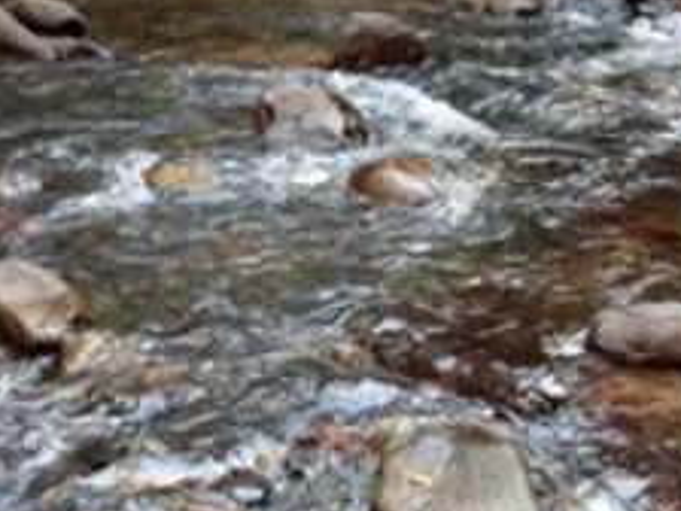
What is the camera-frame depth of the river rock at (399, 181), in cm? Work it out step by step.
Opposite edges: (350, 174), (440, 186)
True size across the view ≈ 30.4 cm
Size in pixels = sqrt((440 - 350)^2 + (186 - 174)^2) = 91 px
Focal length ≈ 1480 px
Distance from the camera = focal length * true size / size in pixels = 1480 * 30.4 / 91 = 494.4 cm
